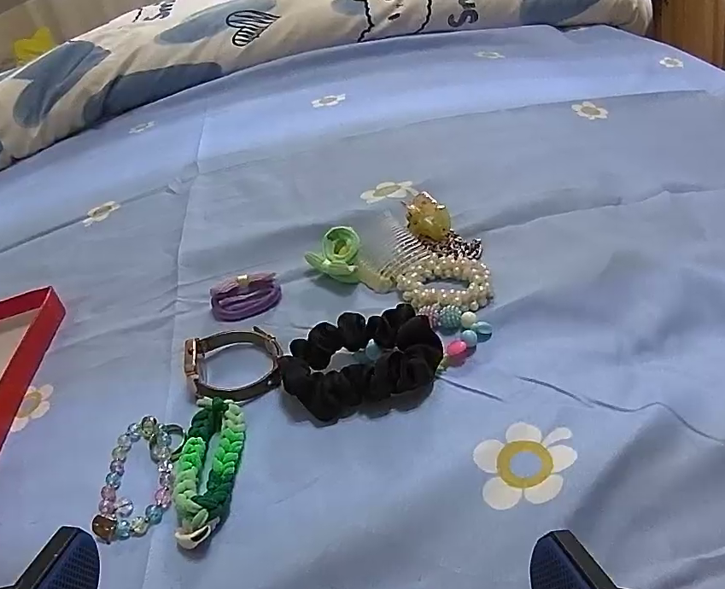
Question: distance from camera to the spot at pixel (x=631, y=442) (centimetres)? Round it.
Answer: about 21 centimetres

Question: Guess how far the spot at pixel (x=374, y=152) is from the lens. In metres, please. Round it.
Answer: about 0.54 metres

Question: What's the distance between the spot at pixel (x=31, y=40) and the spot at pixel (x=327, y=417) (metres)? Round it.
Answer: about 1.80 metres

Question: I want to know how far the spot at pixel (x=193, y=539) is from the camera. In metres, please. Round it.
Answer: about 0.21 metres

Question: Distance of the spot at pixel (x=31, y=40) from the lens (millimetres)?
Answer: about 1362 millimetres

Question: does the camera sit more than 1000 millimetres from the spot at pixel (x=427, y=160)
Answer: no

